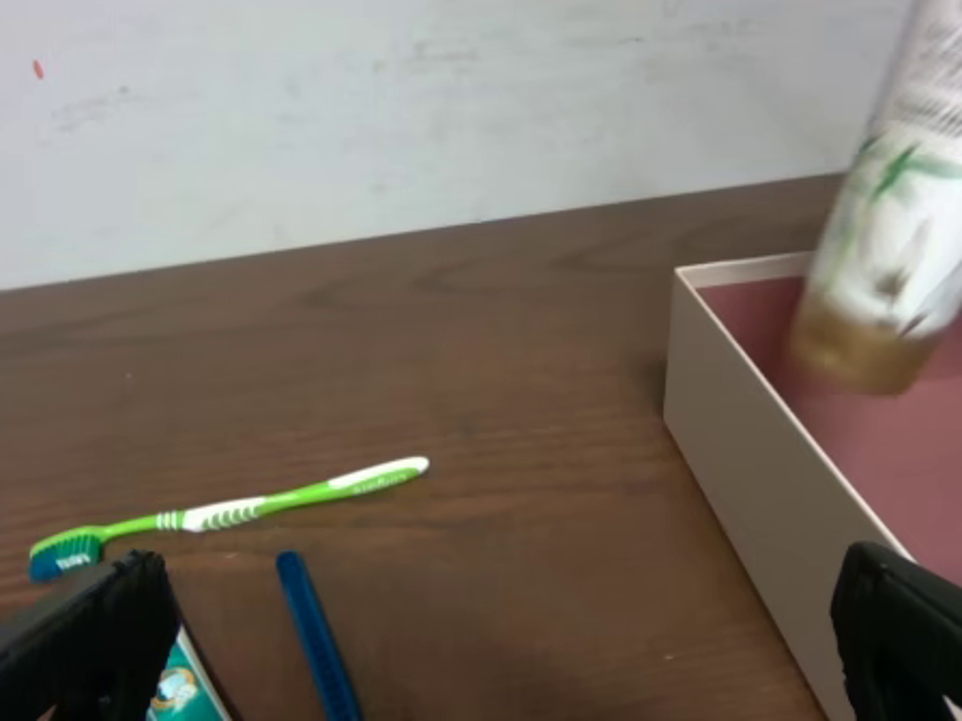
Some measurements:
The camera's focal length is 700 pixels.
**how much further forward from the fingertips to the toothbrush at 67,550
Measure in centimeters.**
16.8 cm

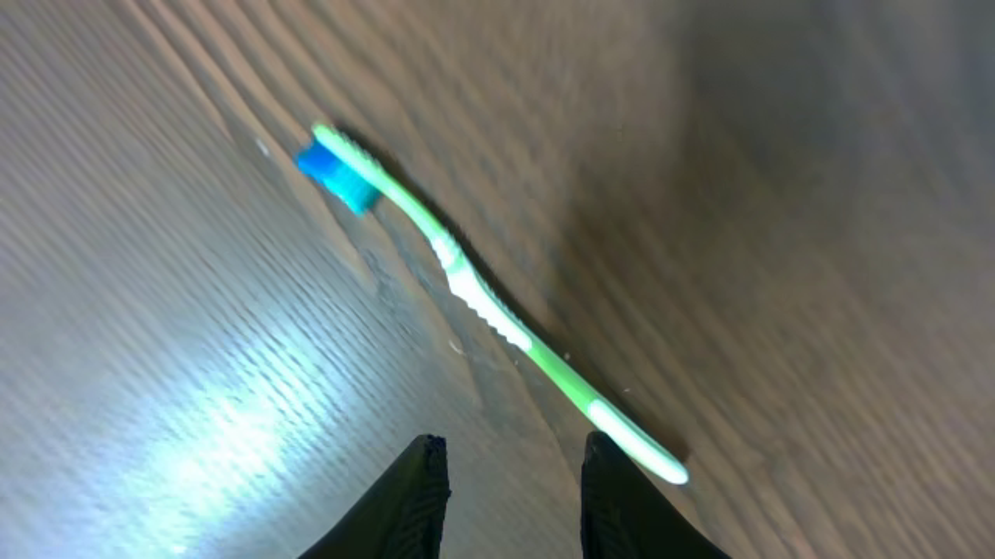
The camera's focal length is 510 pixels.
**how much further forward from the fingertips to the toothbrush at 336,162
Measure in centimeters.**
10.5 cm

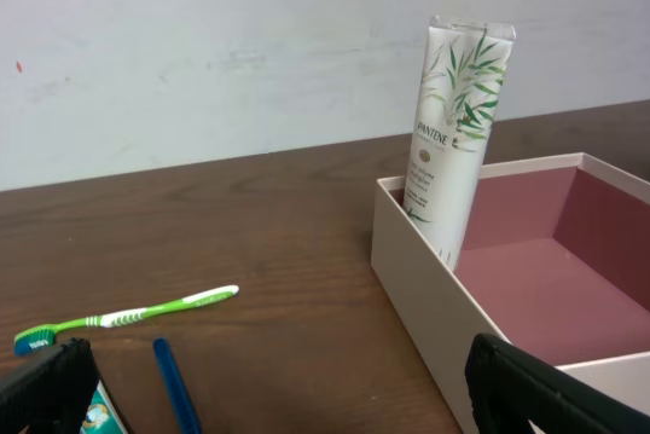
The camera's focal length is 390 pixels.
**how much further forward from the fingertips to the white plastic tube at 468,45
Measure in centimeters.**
17.9 cm

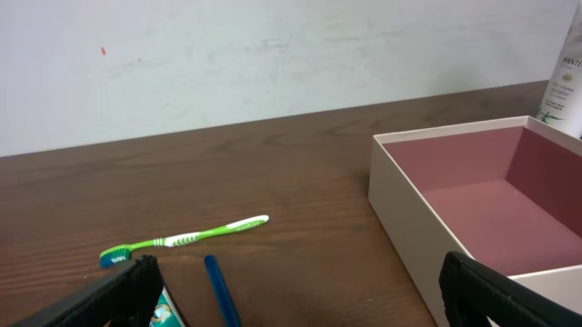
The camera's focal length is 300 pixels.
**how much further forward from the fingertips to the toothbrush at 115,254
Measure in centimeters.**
16.8 cm

